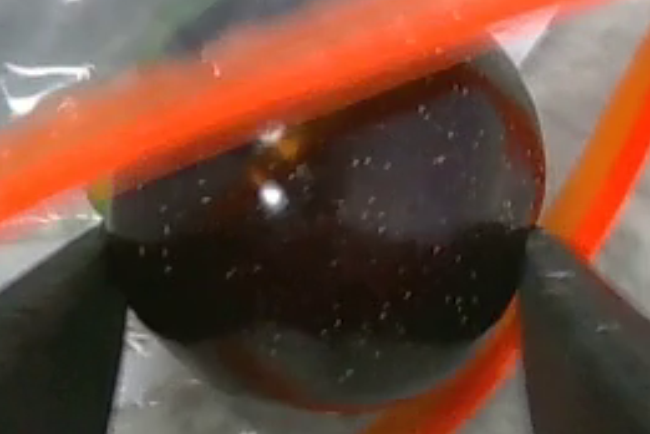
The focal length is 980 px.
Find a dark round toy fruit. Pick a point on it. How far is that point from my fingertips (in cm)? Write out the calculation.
Where the fingertips would meet: at (321, 256), depth ~ 14.9 cm
Dark round toy fruit: at (327, 265), depth ~ 12.6 cm
Ahead = object depth - fingertip depth = 12.6 - 14.9 = -2.3 cm
Right of the fingertips ~ 0.2 cm
Down from the fingertips ~ -0.2 cm
Straight-line distance = sqrt(ahead**2 + right**2 + down**2) = sqrt((-2.3)**2 + 0.2**2 + (-0.2)**2) = 2.3 cm
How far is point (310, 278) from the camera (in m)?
0.126
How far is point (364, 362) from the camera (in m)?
0.132
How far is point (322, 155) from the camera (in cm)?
12.6
